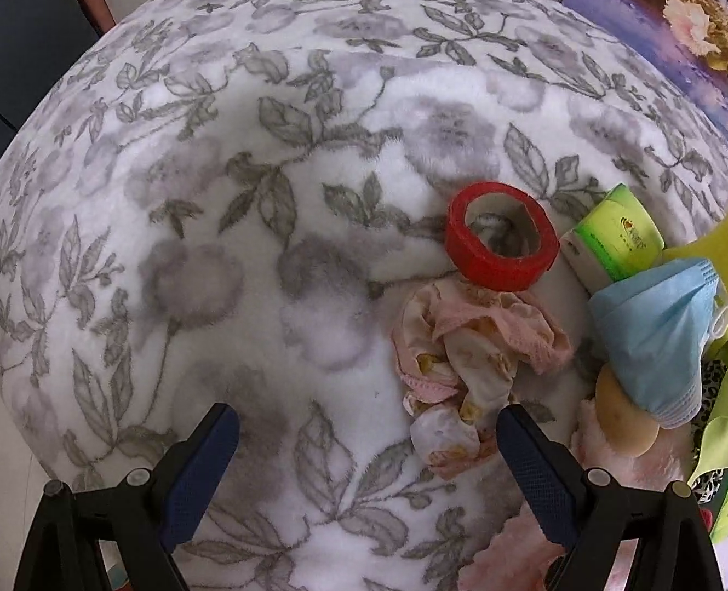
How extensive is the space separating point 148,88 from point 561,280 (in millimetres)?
323

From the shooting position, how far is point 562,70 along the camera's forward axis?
7.77 inches

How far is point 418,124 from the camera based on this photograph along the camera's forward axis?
176mm

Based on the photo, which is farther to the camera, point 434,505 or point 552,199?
point 552,199

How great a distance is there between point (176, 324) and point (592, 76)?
364 millimetres

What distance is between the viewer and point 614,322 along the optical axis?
114 mm

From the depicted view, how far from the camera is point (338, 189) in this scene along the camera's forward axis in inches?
6.49

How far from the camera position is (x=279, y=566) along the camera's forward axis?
120mm

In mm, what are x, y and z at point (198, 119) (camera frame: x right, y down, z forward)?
(-108, -117, 181)

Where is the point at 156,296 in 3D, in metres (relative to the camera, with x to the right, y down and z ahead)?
(-0.108, -0.001, 0.153)

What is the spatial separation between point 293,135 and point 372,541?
8.44 inches

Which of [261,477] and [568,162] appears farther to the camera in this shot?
[568,162]

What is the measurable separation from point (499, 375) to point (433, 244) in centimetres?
7.3

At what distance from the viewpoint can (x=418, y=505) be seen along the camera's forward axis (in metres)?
0.13

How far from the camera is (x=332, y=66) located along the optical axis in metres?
0.18

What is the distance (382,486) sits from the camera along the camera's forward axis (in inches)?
5.18

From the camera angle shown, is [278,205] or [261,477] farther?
[278,205]

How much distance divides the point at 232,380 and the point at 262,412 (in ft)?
0.07

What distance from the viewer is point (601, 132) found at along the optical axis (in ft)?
0.59

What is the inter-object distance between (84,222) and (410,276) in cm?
21.6

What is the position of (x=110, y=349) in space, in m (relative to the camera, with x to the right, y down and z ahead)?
(-0.140, 0.027, 0.146)
